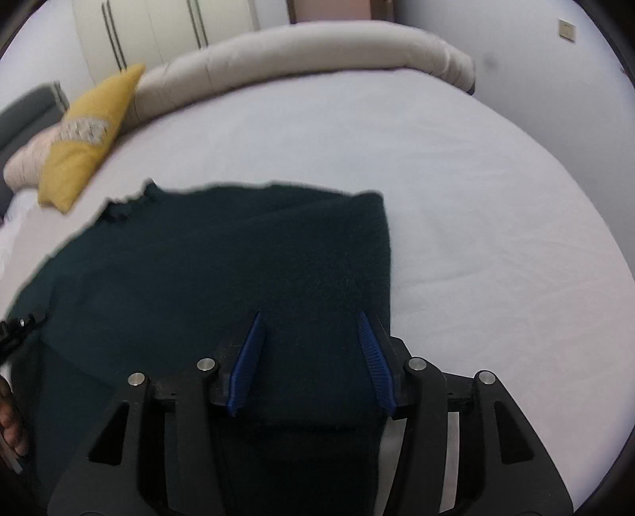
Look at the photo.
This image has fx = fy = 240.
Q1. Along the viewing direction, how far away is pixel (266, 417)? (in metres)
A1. Estimated at 0.096 m.

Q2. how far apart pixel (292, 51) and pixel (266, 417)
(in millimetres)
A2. I'd say 560 mm.

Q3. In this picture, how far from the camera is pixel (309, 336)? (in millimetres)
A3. Close to 117 mm.

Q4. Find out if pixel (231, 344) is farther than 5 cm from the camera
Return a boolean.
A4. true

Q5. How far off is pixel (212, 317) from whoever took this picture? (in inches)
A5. Roughly 5.2 in.

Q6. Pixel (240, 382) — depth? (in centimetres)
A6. It's about 7.5 cm away.

